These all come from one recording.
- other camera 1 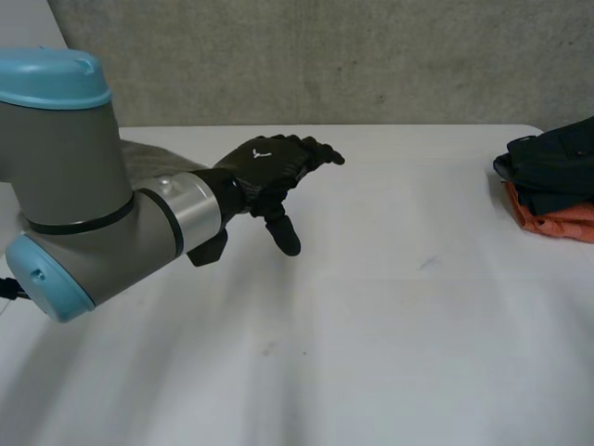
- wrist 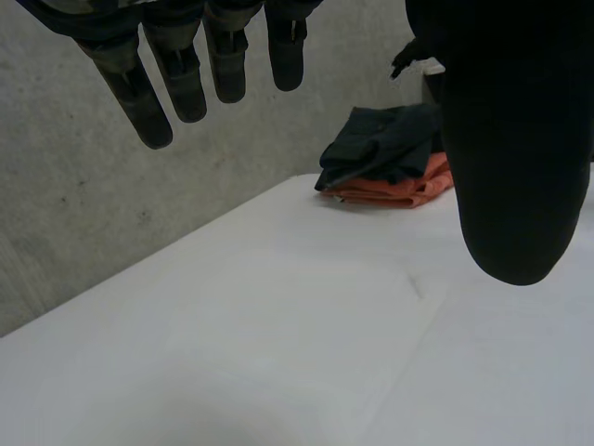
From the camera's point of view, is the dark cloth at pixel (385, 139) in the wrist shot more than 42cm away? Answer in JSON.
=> {"value": true}
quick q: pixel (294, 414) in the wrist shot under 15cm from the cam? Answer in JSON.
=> {"value": false}
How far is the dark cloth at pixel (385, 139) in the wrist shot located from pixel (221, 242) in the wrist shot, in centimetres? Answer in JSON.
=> {"value_cm": 33.4}
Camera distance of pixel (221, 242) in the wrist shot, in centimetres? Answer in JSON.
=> {"value_cm": 66.5}
